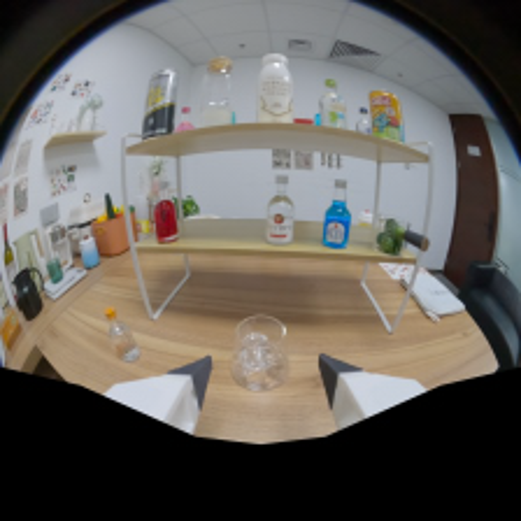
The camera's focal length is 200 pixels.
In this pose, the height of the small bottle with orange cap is 9.5 cm.
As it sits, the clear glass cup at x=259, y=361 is 7.1 cm tall.
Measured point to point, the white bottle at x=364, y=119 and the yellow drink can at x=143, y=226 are 84.1 cm apart.
